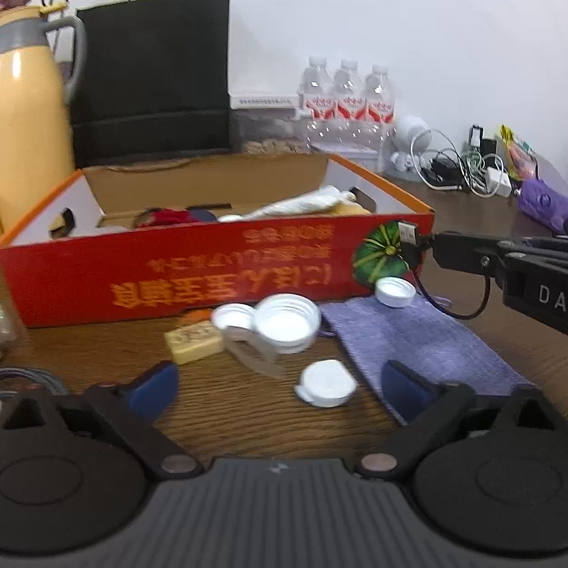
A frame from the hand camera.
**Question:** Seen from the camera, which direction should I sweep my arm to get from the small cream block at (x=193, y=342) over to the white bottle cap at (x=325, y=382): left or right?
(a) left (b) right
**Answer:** b

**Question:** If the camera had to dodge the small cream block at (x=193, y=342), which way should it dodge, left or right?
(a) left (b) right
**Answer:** b

